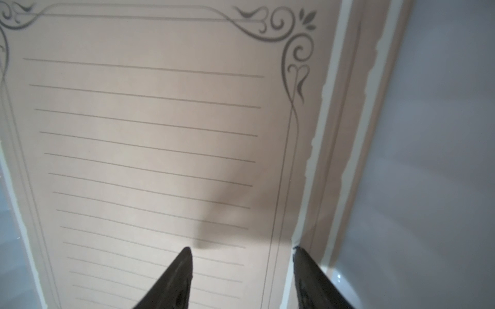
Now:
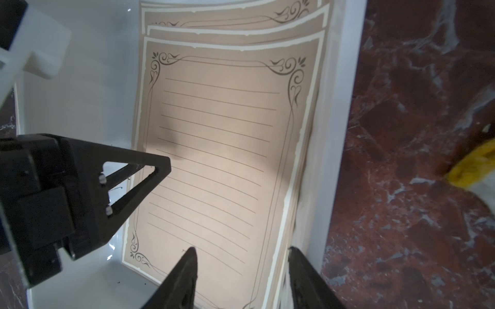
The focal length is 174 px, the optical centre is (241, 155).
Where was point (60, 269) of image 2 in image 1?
moved
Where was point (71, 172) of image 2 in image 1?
moved
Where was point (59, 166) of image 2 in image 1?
out of view
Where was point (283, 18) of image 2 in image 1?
out of view
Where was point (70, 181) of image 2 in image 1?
moved
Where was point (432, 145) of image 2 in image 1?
out of view
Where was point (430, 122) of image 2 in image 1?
out of view
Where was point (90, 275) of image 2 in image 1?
out of view
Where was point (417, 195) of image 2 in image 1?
out of view
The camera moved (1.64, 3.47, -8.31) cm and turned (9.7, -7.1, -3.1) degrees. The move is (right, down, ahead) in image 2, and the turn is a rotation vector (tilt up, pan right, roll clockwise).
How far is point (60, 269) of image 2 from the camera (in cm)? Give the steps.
In image 1: it moved, so can't triangulate
Depth ≈ 9.8 cm
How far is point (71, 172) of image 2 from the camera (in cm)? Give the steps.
In image 1: it moved, so can't triangulate
Depth ≈ 10.5 cm
